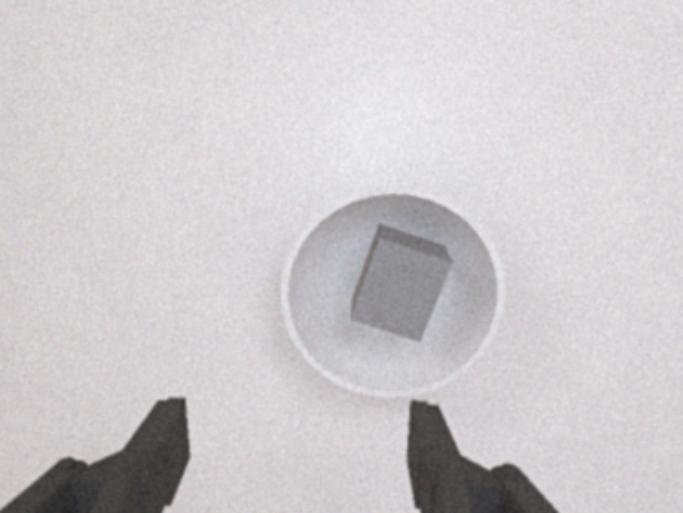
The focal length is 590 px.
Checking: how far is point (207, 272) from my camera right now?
The depth is 27.6 centimetres.
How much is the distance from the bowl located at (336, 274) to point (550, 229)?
Around 9.7 centimetres, point to point.
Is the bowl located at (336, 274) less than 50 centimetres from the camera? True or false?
true
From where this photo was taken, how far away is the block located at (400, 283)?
23.8 centimetres from the camera.
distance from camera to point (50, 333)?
About 28.8 centimetres from the camera.
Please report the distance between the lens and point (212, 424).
Looks like 29.8 centimetres.
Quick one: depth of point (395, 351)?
Looks like 27.2 centimetres.
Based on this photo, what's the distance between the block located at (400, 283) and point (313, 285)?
About 4.5 centimetres, straight-line.
